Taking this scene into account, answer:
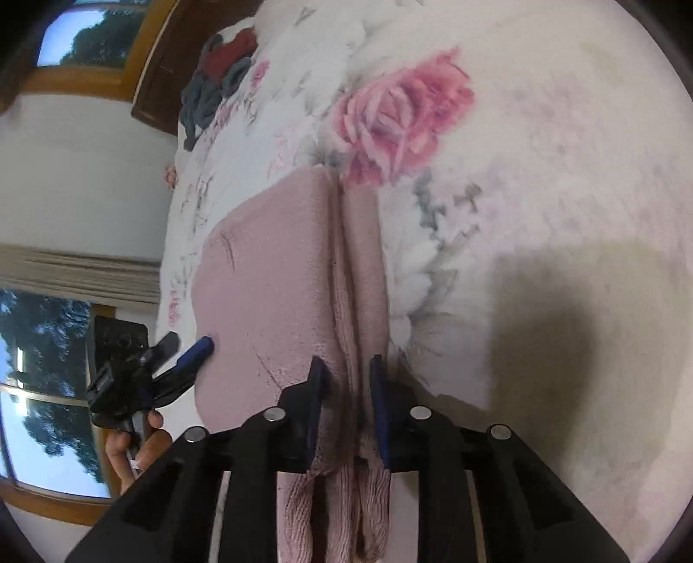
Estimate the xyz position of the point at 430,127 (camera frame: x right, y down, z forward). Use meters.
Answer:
(0.045, -0.091, 0.119)

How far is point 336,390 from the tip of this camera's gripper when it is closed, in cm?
1.7

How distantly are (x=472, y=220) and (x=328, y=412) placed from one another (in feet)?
0.357

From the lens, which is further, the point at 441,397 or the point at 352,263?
the point at 352,263

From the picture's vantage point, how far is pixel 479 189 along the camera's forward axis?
0.106 meters

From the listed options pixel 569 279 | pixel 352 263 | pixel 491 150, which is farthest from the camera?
pixel 352 263

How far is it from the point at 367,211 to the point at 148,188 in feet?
6.830

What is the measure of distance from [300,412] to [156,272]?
1755mm

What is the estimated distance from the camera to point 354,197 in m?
0.150

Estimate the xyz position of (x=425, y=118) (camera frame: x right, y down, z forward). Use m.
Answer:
(0.044, -0.099, 0.121)

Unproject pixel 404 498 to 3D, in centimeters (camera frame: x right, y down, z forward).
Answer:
(3.0, 10.7, 10.6)

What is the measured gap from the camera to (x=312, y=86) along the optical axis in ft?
0.825

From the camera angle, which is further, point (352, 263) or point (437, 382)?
point (352, 263)

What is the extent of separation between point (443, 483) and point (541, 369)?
60 millimetres

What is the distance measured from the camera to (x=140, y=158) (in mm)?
1326

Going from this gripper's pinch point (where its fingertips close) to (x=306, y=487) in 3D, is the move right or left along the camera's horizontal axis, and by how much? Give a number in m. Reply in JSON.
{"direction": "left", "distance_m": 0.022}

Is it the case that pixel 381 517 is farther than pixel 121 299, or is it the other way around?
pixel 121 299

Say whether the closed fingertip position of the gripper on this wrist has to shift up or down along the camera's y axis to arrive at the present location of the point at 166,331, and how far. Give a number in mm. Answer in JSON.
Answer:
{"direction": "down", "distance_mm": 101}

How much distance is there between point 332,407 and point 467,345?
6.5 cm

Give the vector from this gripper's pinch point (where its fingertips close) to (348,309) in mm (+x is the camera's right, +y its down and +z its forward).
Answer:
(-1, -29, 0)

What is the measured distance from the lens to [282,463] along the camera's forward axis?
0.210 feet

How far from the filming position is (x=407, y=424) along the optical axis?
73 millimetres

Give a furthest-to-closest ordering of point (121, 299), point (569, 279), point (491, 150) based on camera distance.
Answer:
point (121, 299) → point (491, 150) → point (569, 279)

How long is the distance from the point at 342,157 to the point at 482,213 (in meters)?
0.116

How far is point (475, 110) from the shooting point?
0.102 meters

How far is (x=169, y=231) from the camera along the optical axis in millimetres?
1021

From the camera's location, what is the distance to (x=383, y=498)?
4.32 inches
